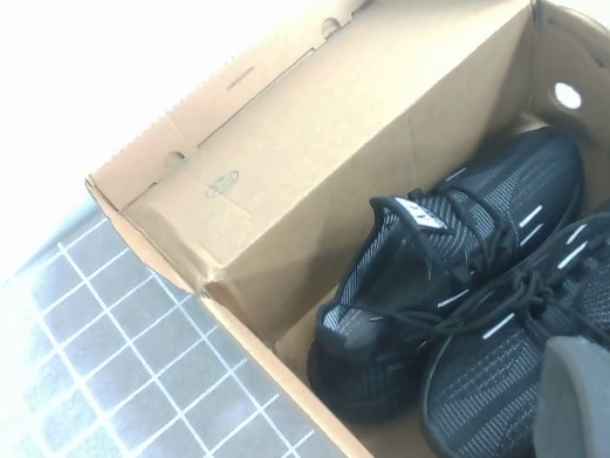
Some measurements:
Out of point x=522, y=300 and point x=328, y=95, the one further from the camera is point x=328, y=95.
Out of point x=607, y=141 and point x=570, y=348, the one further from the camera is point x=607, y=141.
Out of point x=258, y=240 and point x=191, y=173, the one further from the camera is point x=191, y=173.
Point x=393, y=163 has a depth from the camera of 49.5 cm.
